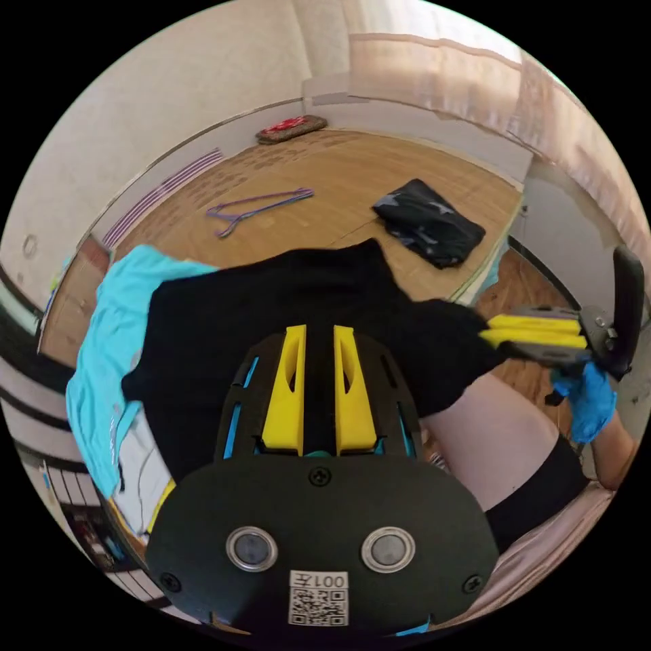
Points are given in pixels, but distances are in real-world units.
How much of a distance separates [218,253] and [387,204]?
50.4cm

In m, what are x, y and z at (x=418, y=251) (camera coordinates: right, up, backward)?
(0.211, 0.184, -0.392)

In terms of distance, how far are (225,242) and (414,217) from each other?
1.818 ft

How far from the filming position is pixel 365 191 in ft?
1.81

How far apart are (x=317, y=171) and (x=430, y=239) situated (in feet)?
2.14

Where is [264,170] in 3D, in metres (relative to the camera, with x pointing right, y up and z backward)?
(-0.352, 0.889, -0.804)

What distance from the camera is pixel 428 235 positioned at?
0.38 meters

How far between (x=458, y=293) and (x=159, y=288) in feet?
2.21

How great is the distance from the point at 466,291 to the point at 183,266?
2.161 feet

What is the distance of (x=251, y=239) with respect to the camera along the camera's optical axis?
50.6 cm

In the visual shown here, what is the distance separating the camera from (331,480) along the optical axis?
1.79 inches

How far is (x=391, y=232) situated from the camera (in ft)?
1.40

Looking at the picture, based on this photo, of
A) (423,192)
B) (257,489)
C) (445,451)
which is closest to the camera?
(257,489)

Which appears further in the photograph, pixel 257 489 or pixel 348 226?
pixel 348 226

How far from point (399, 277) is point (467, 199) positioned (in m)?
0.55

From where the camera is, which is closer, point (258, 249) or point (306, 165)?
point (258, 249)

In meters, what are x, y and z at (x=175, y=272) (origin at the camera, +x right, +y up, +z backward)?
(-0.369, 0.140, -0.363)

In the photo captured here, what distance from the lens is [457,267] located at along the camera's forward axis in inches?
14.65

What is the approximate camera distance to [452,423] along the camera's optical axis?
0.25 metres

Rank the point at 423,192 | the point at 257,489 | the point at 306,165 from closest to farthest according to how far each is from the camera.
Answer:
the point at 257,489
the point at 423,192
the point at 306,165

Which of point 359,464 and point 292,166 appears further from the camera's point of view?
point 292,166

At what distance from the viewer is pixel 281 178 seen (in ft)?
2.28

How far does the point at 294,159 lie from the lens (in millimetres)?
819
